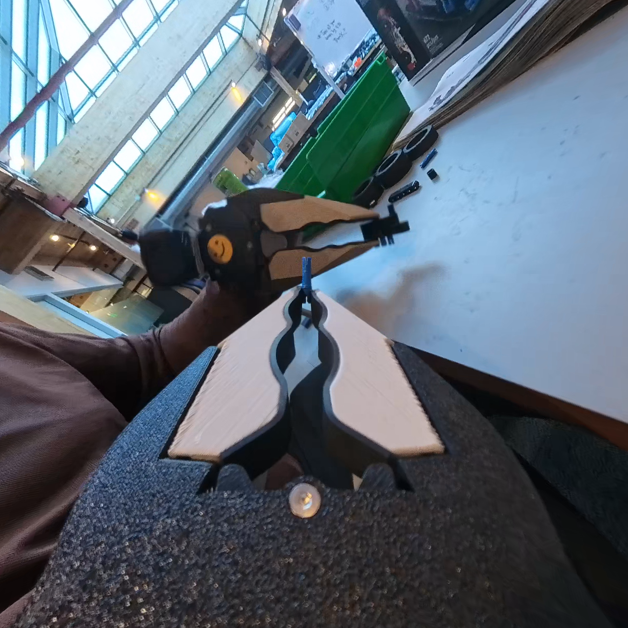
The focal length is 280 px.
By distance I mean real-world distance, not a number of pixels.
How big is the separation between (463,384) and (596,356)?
5.8cm

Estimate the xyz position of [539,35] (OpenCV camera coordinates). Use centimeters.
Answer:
(20.0, -24.7, 26.1)

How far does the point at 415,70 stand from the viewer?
27.42 inches

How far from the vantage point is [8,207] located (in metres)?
3.826

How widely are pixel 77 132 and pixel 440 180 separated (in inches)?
232.27

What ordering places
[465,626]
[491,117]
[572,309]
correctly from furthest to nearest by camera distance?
1. [491,117]
2. [572,309]
3. [465,626]

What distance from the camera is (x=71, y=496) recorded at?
0.657 feet

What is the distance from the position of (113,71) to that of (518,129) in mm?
7296

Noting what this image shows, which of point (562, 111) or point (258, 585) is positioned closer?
point (258, 585)

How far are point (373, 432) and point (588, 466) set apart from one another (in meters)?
0.851

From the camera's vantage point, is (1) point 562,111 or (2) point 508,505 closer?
(2) point 508,505

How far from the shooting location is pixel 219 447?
0.063 metres

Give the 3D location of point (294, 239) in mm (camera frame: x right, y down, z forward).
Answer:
(-19, -72, 276)

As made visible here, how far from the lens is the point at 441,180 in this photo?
0.934 ft

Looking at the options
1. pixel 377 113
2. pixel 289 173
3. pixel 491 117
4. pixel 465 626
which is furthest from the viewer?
pixel 289 173

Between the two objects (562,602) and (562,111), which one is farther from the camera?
(562,111)

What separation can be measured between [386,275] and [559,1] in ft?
0.848

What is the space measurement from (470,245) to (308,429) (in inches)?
8.08

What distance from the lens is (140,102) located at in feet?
14.335

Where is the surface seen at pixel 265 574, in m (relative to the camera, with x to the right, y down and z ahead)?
(-0.007, 0.040, 0.042)

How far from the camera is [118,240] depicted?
454.9 cm

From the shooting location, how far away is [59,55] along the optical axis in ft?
14.498

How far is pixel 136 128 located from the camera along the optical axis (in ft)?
14.503
